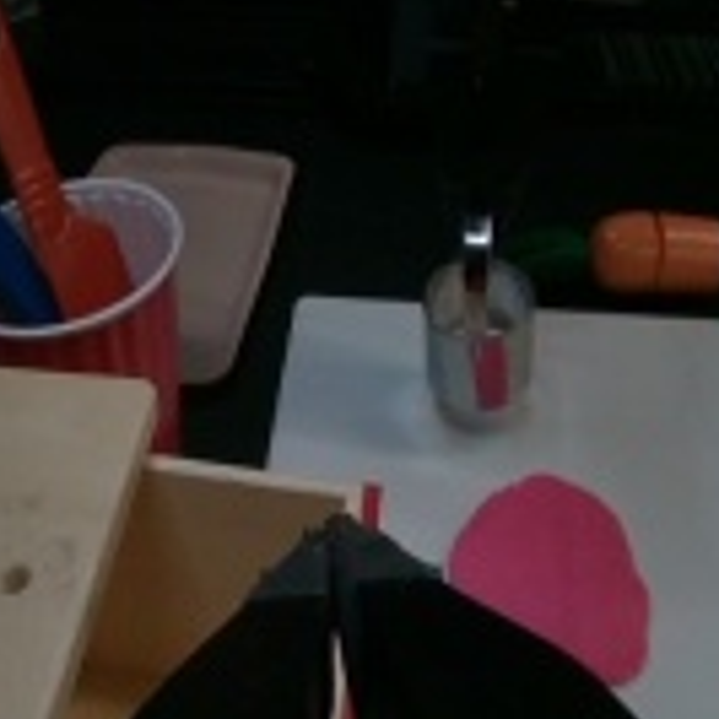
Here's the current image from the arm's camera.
How far from the camera would you say point (83, 467) is?
(A) 28.1 in
(B) 10.3 in
(C) 17.0 in
-> (B)
What is the distance between the camera and point (364, 235)?
(A) 14.0 in
(B) 63.7 in
(C) 38.4 in
(D) 23.2 in
-> (D)
I'm trying to tell which is farther from the camera, point (656, 591) or point (397, 348).
(A) point (656, 591)
(B) point (397, 348)
-> (B)
